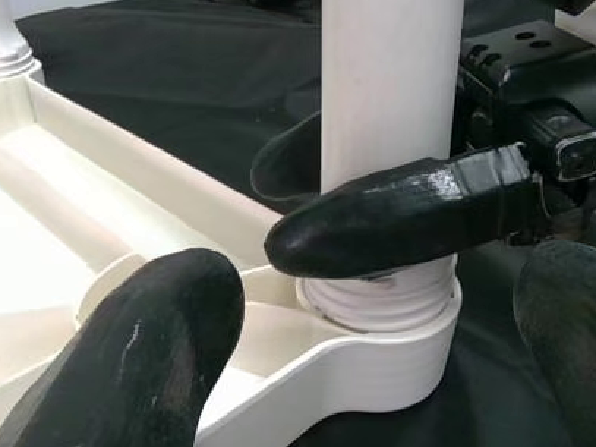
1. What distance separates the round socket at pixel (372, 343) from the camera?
about 17.6 centimeters
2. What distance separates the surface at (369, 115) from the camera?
about 14.9 centimeters
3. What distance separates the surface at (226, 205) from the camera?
about 24.2 centimeters
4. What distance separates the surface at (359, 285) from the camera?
about 17.2 centimeters
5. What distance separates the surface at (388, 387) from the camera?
about 18.5 centimeters
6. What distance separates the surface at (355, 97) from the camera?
about 14.9 centimeters
